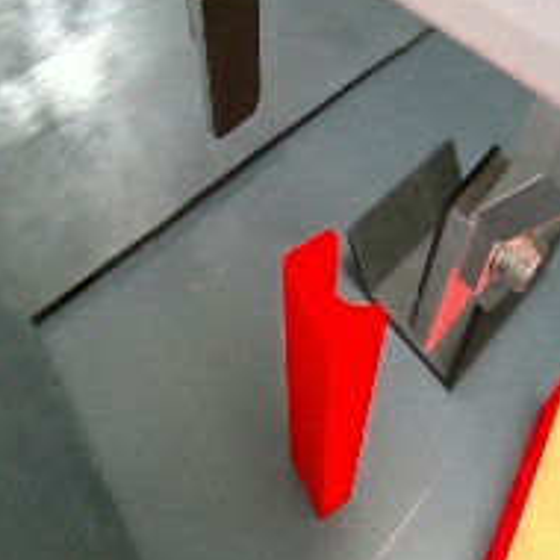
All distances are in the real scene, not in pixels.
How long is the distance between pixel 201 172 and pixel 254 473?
0.196 meters

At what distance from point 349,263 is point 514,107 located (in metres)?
0.230

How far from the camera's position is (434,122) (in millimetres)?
443

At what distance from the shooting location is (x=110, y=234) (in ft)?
1.190

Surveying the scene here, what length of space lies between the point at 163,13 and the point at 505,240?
0.349 meters

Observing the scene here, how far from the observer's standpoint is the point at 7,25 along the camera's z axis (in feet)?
1.097

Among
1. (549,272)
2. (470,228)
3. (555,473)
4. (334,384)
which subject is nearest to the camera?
(470,228)

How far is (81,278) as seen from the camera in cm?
35.4

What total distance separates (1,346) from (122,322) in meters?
0.078

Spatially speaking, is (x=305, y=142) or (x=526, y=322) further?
(x=305, y=142)

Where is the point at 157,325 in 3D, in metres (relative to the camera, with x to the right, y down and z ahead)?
(-0.091, 0.026, 0.345)

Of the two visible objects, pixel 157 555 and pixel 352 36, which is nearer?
pixel 157 555

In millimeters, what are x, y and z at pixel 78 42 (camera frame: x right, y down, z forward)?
(-152, -134, 353)

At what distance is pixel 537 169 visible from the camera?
0.301ft

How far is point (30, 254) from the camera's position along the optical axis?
34.0 cm

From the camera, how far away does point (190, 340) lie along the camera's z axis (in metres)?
0.338

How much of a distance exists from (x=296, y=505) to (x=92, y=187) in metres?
0.232

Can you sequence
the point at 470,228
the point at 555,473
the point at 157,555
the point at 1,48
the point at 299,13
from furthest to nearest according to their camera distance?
the point at 299,13 > the point at 1,48 > the point at 157,555 > the point at 555,473 > the point at 470,228

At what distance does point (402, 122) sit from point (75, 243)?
0.302 metres

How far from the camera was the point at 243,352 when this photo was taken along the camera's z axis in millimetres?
332

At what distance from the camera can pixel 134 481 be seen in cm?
29.1

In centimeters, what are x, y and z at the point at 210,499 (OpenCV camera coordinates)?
(-4.3, 10.2, 28.4)

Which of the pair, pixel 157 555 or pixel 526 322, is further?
pixel 526 322
